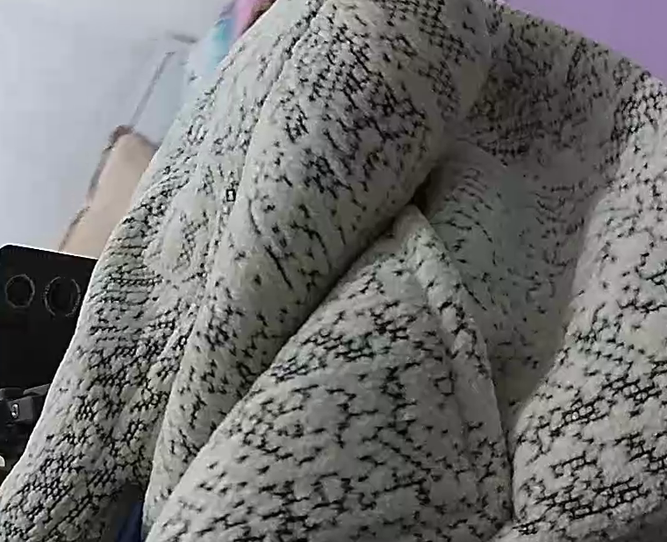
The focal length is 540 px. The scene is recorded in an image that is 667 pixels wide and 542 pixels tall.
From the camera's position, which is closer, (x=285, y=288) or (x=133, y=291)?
(x=285, y=288)

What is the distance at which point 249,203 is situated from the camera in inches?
3.81

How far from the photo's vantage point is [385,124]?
0.323ft

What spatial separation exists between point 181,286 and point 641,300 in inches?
3.78

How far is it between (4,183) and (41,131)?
0.227m

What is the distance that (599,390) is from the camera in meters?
0.081

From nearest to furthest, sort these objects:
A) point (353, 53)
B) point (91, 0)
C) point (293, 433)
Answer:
point (293, 433) < point (353, 53) < point (91, 0)

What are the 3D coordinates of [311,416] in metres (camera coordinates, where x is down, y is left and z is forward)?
(0.021, 0.003, 0.078)

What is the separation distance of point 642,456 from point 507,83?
8.9cm

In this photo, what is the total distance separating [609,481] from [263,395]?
0.185 ft

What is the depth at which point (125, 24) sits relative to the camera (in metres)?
1.705

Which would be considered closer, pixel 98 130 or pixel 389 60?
pixel 389 60

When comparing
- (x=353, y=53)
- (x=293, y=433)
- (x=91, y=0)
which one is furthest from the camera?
(x=91, y=0)

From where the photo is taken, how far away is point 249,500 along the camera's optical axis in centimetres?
7.2

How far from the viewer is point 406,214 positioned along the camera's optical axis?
0.336 feet

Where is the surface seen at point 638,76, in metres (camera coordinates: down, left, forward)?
(-0.049, -0.073, 0.108)

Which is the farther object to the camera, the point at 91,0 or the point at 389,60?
the point at 91,0

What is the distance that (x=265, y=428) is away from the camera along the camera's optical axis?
0.077 meters

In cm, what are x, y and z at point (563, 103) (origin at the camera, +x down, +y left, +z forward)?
(-4.2, -5.6, 11.8)

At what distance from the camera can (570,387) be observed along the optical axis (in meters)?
0.085

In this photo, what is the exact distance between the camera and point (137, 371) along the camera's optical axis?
0.112m

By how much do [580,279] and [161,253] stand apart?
0.095 metres

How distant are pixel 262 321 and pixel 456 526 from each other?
1.89 inches
